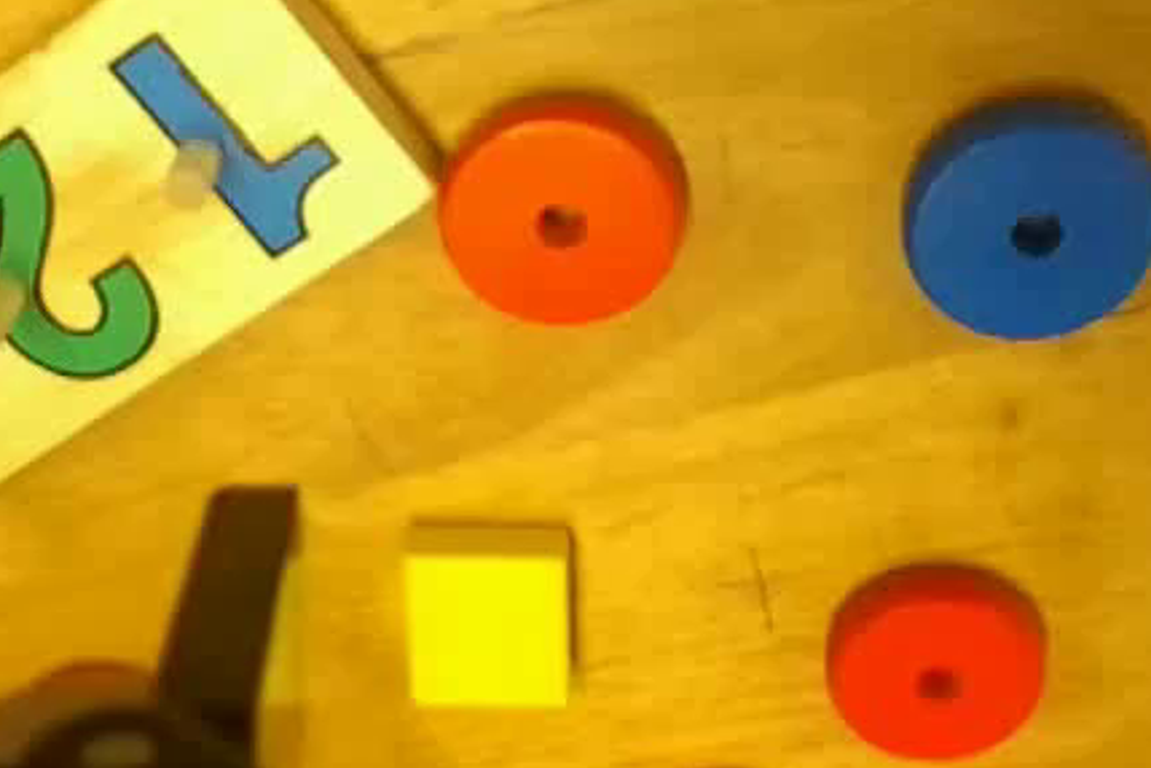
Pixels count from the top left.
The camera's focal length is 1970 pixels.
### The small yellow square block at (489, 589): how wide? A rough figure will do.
~1 inch.

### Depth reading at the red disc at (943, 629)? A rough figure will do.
~13 inches.

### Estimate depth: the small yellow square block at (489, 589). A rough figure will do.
~13 inches.

